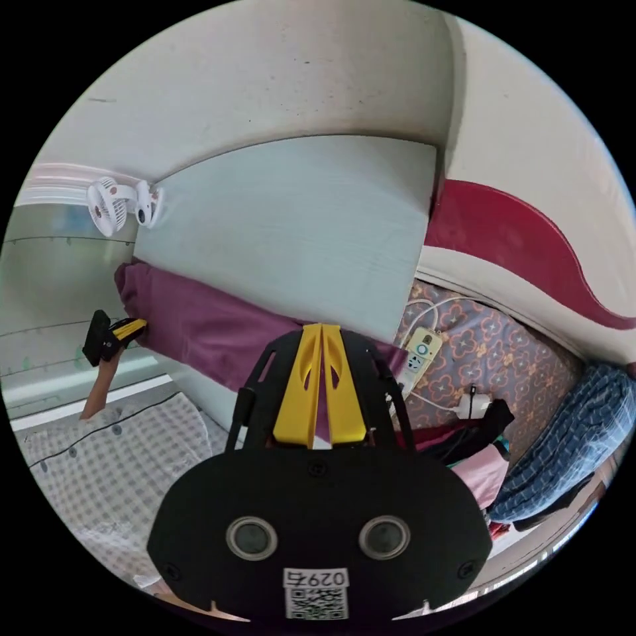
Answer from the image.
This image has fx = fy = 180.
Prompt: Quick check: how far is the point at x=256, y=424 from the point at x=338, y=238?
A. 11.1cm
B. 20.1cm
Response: B

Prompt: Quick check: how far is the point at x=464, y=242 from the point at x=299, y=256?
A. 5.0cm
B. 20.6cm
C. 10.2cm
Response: B

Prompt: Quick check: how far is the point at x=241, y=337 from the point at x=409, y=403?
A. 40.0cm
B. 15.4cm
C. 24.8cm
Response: A

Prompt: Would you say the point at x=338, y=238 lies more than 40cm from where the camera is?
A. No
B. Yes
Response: A

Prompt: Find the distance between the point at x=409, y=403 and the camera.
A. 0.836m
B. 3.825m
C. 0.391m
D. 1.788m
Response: C

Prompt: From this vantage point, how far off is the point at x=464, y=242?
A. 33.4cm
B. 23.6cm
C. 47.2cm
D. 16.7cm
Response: D

